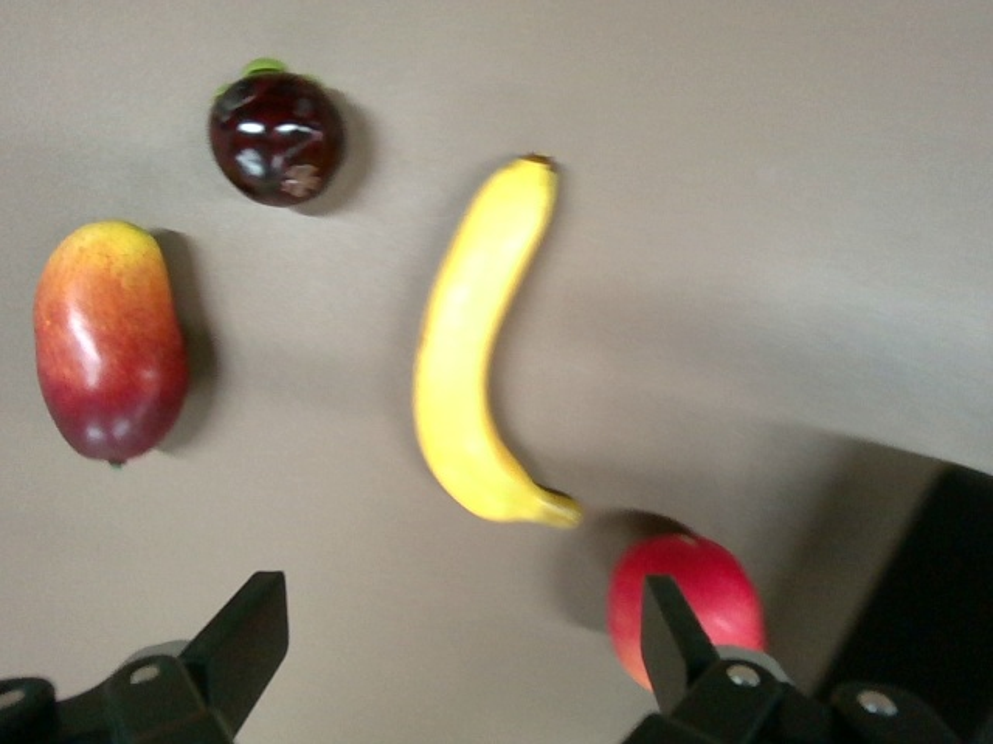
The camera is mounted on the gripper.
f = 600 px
I need the banana at (x=498, y=236) at the red apple at (x=711, y=580). Do I move it left or right in the picture? Answer: right
If the gripper has to reach the banana at (x=498, y=236), which way should it move vertically in the image, up or down? Answer: up
